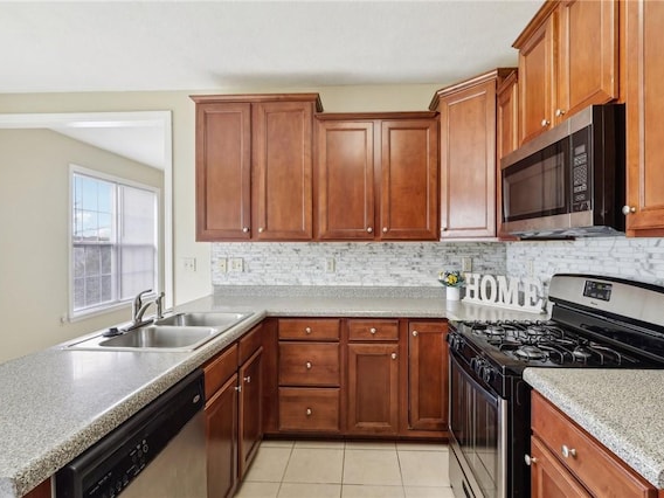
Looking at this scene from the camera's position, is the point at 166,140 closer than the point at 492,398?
No

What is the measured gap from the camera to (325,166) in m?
2.59

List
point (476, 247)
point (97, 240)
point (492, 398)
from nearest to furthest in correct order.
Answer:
point (492, 398) < point (476, 247) < point (97, 240)

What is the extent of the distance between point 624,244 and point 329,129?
186 centimetres

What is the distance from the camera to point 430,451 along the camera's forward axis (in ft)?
7.54

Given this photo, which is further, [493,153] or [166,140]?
[166,140]

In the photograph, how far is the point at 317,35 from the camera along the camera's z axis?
2.17m

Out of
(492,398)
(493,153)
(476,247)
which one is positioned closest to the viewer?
(492,398)

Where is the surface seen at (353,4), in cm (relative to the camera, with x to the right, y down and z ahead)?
(11, -127, 190)

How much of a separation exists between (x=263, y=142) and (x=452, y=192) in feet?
4.44

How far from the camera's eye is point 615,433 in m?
0.79

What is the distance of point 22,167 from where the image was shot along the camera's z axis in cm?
365

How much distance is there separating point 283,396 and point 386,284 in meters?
1.12

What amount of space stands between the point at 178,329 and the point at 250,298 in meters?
0.91

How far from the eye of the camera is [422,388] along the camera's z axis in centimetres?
230

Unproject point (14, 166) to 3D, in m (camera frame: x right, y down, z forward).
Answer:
(-3.01, -0.78, 3.59)

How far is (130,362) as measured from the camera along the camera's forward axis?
131cm

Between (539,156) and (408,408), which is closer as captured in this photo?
(539,156)

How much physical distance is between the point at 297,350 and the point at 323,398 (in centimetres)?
35

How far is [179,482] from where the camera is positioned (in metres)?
1.25

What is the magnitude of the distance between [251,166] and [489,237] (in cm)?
167

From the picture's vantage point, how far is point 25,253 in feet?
12.0

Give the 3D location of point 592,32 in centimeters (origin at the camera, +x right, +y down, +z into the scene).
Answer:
(95, -80, 131)
